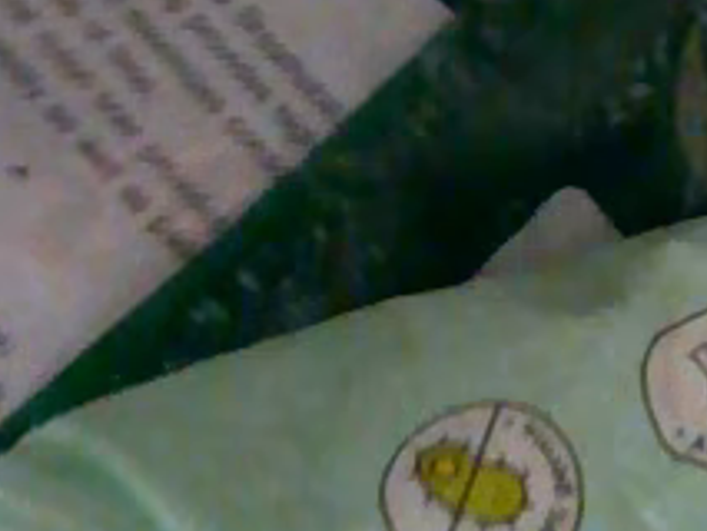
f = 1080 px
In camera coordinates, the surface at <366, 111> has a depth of 4 inches.
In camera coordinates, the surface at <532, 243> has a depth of 4 inches.
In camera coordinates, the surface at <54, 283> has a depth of 4 inches.
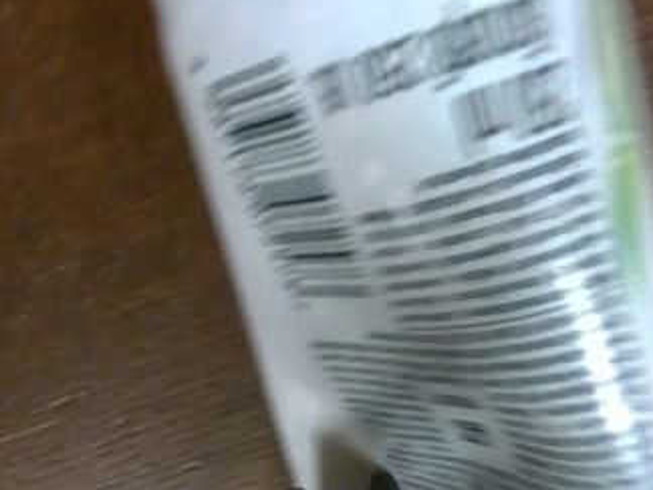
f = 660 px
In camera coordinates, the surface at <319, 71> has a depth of 4 inches.
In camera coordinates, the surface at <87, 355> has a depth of 5 inches.
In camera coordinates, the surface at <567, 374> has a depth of 4 inches.
